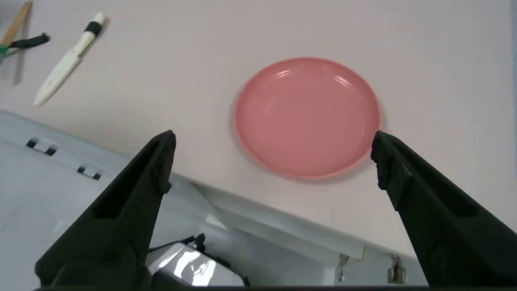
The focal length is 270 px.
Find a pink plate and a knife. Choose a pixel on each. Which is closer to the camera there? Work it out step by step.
Pink plate: at (308, 114), depth ≈ 33.4 cm
Knife: at (69, 61), depth ≈ 41.7 cm
Comparison: 33.4 < 41.7
Closer: pink plate
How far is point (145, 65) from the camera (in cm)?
40.3
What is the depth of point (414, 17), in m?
0.389
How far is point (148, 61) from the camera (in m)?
0.407
